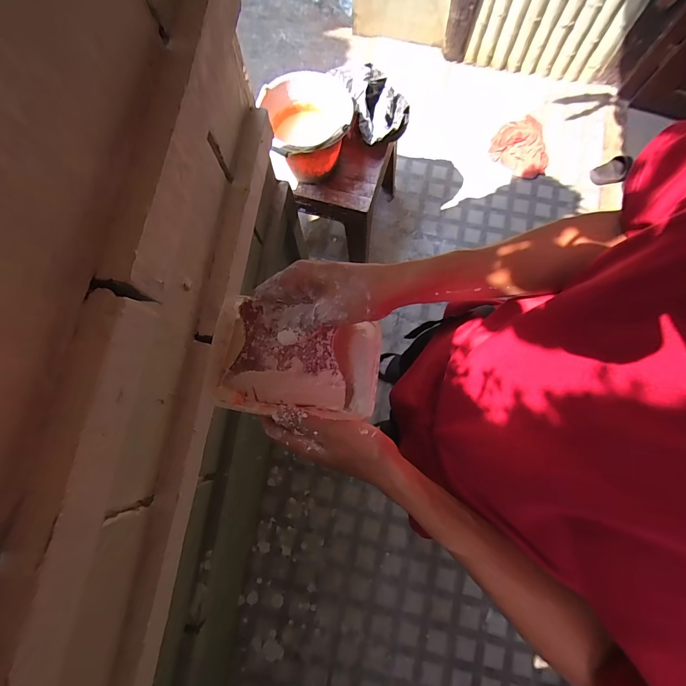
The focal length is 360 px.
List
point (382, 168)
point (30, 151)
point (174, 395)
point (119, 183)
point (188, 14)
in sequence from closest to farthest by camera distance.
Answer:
1. point (30, 151)
2. point (119, 183)
3. point (188, 14)
4. point (174, 395)
5. point (382, 168)

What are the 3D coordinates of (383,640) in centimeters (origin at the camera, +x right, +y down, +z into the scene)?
(14.1, 102.6, 123.5)

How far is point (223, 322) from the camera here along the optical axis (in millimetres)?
366

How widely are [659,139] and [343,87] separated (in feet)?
3.400

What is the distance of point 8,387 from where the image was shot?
0.307 metres

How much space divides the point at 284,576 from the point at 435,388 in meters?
1.205

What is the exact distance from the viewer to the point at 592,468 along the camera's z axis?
21.5 centimetres

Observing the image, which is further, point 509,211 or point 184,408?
point 509,211

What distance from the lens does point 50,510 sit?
1.127 feet

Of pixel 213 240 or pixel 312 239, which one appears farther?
pixel 312 239

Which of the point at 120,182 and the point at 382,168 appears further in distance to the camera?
the point at 382,168

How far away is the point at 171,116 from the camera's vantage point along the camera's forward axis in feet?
1.437

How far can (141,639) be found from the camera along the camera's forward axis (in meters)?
0.564

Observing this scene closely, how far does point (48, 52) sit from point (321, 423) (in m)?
0.396

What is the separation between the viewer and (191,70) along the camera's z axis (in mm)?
450

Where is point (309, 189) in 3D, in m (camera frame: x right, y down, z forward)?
(-0.106, -0.488, 1.139)

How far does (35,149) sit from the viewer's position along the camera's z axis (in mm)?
316

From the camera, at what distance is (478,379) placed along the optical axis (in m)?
0.364

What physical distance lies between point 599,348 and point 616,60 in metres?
2.107

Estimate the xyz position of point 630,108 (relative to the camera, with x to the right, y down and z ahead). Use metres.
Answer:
(1.365, -1.113, 1.697)

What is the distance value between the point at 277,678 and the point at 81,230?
1.505m

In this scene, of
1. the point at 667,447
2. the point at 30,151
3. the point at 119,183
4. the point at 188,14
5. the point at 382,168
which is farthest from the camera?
the point at 382,168

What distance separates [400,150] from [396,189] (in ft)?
3.011
